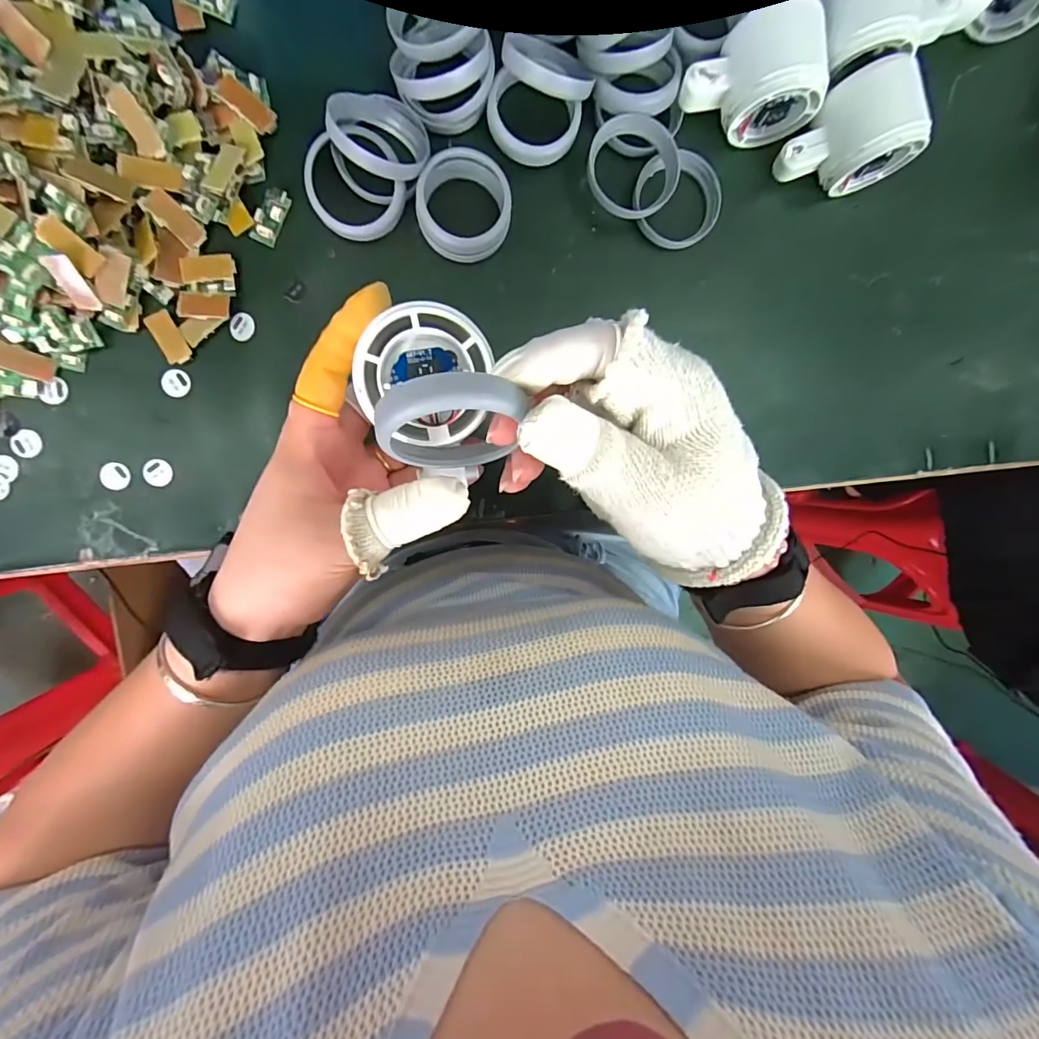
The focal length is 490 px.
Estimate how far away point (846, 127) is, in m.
0.293
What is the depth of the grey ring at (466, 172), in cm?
30.9
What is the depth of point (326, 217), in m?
0.294
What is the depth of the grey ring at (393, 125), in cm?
29.5
